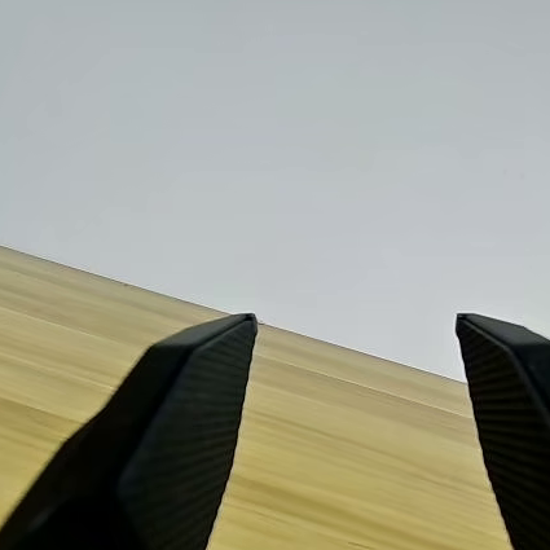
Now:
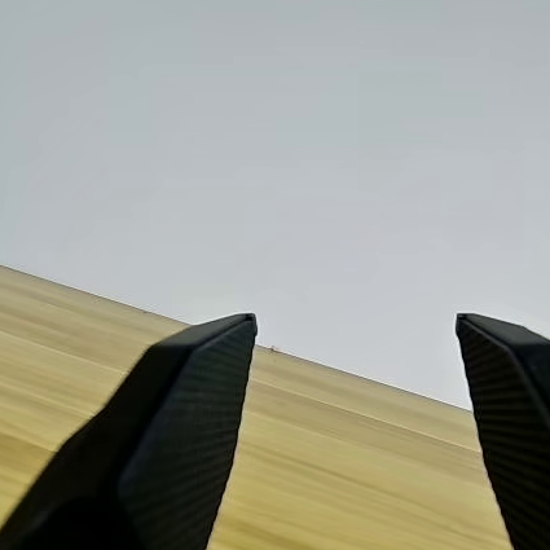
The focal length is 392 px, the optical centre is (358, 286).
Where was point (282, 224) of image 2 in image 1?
[263, 195]
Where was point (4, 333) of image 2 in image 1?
out of view
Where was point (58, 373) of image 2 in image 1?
[35, 338]
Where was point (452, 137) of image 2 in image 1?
[434, 106]
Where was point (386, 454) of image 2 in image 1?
[365, 414]
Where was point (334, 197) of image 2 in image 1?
[315, 167]
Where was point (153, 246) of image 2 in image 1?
[131, 218]
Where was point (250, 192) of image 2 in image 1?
[230, 161]
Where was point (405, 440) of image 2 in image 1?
[385, 403]
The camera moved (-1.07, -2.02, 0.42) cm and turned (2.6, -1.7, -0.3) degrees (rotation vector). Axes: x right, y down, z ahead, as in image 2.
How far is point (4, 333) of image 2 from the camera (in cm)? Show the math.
Match in image 1: out of view, so can't triangulate
Depth ≈ 47.3 cm
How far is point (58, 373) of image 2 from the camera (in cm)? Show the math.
Match in image 1: (35, 338)
Lens distortion: small
Corrected for the turn = (35, 338) rotated by (-2.6, 1.7, 0.3) degrees = (52, 353)
Disparity in y = 353 - 373 = -20 px
Pixels from centre = 353 - 286 = 67 px
Depth = (focal length × move down - pixels from centre × move ahead) / disparity = (392 × (-2.02) - 67 × 0.42) / (-20) = (-791.84 - 28.14) / (-20) = -819.98 / (-20) = 41.0 cm
